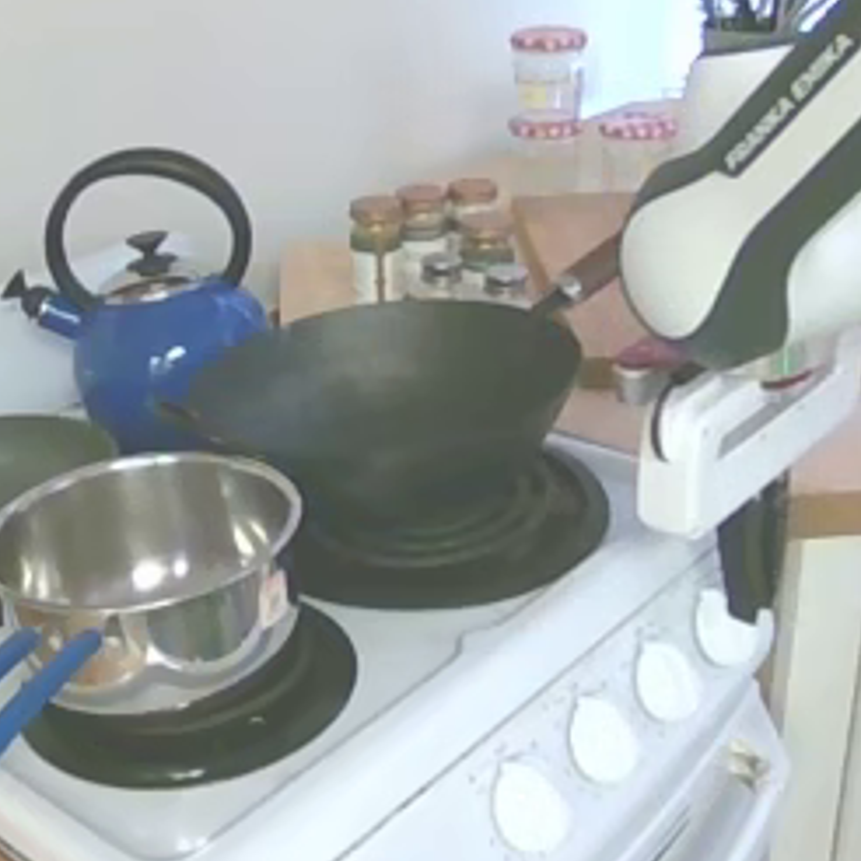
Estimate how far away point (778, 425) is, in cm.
78.3
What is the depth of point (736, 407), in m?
0.744
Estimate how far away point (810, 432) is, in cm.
81.1
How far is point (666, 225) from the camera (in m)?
0.619
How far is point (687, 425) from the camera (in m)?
0.723
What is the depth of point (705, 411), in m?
0.726
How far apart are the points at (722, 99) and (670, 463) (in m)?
0.191
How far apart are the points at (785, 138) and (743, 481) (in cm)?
27.0
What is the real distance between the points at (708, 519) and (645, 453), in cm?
5.1
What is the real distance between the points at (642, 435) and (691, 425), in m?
0.029
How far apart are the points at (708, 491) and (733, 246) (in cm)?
19.8
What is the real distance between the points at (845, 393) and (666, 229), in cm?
28.6
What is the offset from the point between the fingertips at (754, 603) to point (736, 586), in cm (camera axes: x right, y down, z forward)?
-1.4, -1.2, -0.9
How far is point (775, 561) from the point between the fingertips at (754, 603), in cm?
3.3
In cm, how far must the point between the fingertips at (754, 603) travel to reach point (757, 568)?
4.0
